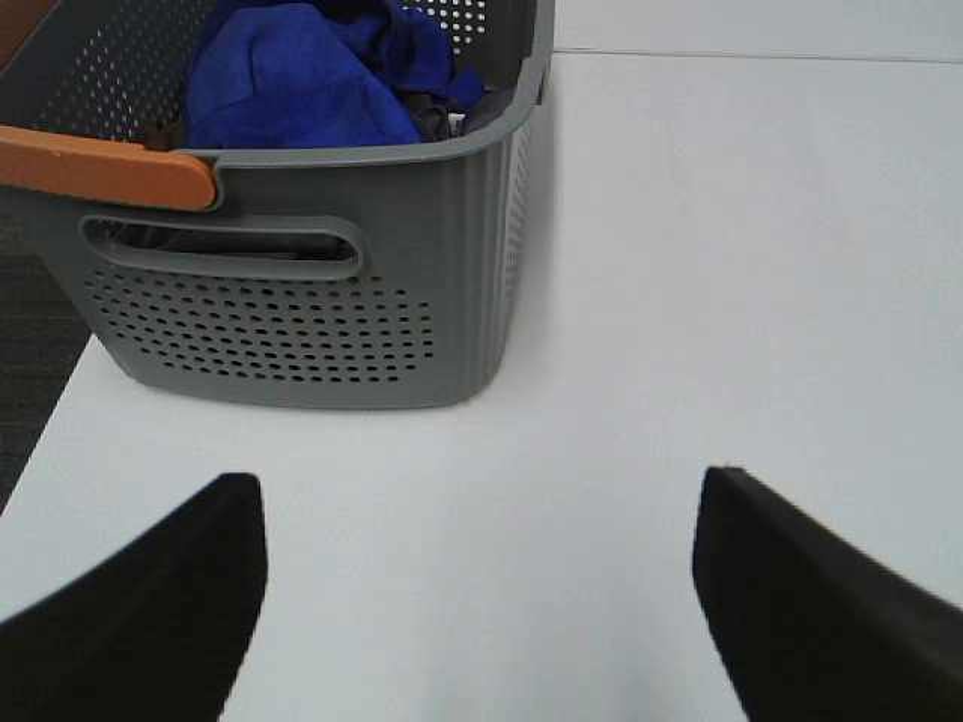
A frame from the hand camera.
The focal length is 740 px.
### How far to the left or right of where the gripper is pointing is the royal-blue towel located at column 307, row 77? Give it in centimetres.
10.9 cm to the left

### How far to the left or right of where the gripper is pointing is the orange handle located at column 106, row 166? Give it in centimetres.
13.8 cm to the left

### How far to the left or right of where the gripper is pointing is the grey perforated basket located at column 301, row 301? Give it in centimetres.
7.9 cm to the left

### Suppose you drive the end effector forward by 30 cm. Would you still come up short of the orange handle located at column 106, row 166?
No

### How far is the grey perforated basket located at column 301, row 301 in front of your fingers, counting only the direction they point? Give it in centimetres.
22.7 cm

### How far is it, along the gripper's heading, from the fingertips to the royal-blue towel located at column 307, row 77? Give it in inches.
17.0 in

